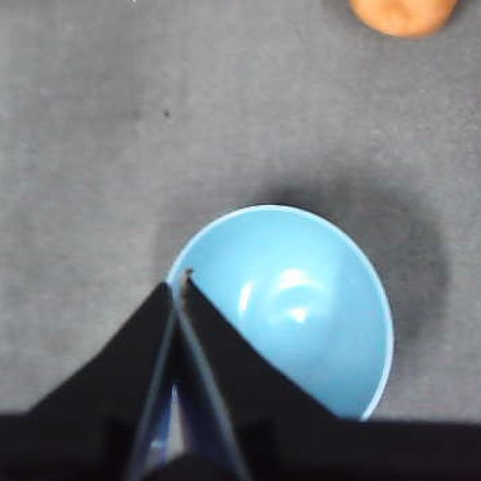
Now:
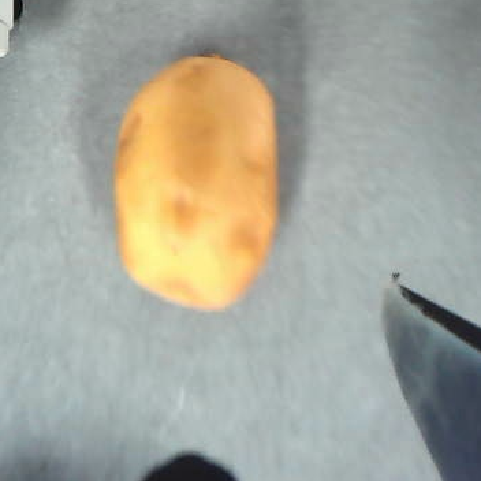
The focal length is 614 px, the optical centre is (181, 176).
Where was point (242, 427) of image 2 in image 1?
[448, 142]
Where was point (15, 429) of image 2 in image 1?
[265, 169]
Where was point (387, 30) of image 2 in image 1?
out of view
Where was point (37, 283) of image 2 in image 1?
[282, 66]
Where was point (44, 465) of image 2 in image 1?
[287, 192]
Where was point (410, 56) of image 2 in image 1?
out of view
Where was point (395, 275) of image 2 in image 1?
out of view
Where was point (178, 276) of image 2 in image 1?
out of view
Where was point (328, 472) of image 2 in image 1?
out of view
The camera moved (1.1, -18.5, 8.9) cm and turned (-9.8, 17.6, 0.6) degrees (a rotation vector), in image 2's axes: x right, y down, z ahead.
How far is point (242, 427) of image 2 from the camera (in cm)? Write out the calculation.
Same point in image 1: (448, 142)
Lens distortion: small
Corrected for the turn = (448, 142) rotated by (9.8, -17.6, -0.6) degrees = (247, 39)
Shift in y = 39 − 427 = -388 px
Pixels from centre = 39 − 176 = -137 px
Depth = (focal length × move down − pixels from centre × move ahead) / shift = (614 × (-18.5) − (-137) × 8.9) / (-388) = (-11359 − (-1219.3)) / (-388) = -10139.7 / (-388) = 26.1 cm
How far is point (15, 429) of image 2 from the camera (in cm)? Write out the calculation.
Same point in image 1: (265, 169)
Lens distortion: small
Corrected for the turn = (265, 169) rotated by (9.8, -17.6, -0.6) degrees = (74, 62)
Shift in y = 62 − 429 = -367 px
Pixels from centre = 62 − 176 = -114 px
Depth = (focal length × move down − pixels from centre × move ahead) / shift = (614 × (-18.5) − (-114) × 8.9) / (-367) = (-11359 − (-1014.6)) / (-367) = -10344.4 / (-367) = 28.2 cm
